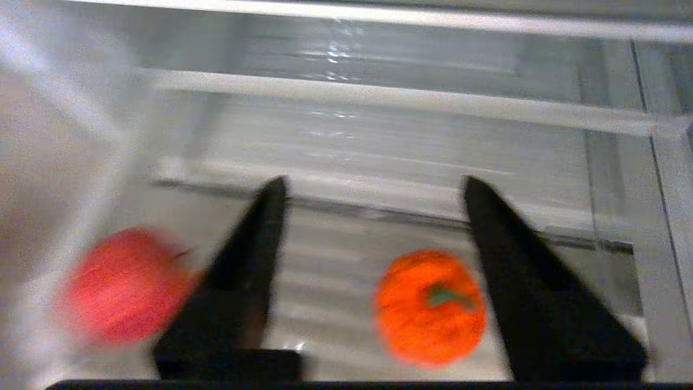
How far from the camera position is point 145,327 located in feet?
0.734

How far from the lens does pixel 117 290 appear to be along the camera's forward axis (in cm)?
22.1

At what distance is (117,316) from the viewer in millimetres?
219

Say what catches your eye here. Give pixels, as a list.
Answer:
- green stem (445, 294)
